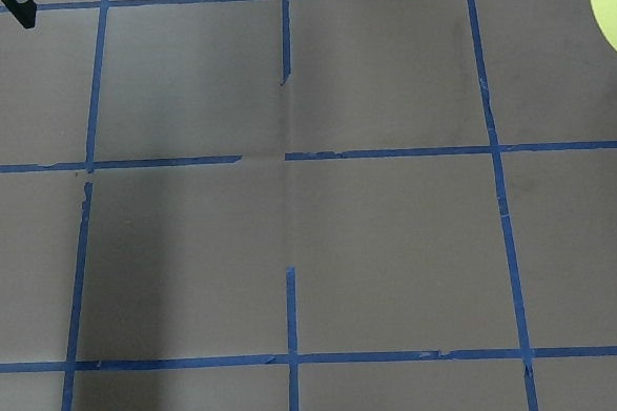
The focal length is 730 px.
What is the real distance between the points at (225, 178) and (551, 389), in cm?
42.3
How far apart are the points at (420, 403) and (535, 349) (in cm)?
13.5
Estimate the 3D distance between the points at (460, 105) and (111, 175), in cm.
43.5
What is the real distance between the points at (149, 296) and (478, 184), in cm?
40.1
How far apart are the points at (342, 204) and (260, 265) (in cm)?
12.0
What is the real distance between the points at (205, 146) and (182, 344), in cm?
24.1
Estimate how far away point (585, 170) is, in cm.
85.7
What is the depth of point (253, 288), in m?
0.82
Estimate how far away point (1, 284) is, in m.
0.84
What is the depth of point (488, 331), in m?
0.79
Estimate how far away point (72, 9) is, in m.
0.99
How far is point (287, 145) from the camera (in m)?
0.89
